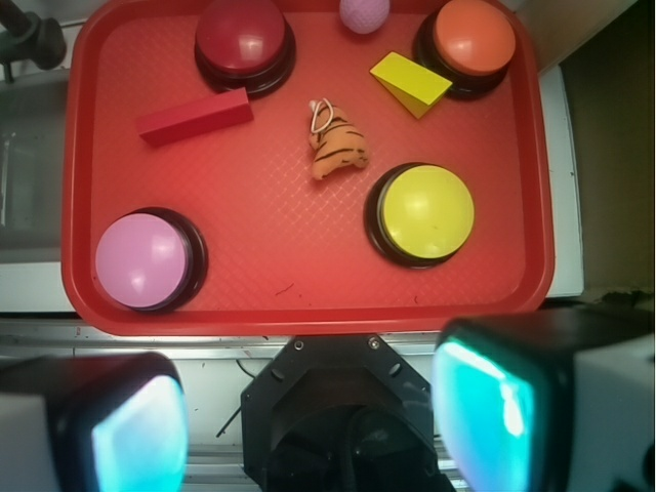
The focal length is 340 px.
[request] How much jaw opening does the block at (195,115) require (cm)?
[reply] Looks like 3 cm.
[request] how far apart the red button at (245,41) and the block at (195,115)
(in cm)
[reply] The distance is about 7 cm.
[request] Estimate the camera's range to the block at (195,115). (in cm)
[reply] About 27 cm from the camera.
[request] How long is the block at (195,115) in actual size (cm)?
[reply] About 9 cm, I think.
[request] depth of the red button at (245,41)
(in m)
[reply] The camera is 0.26 m from the red button at (245,41).
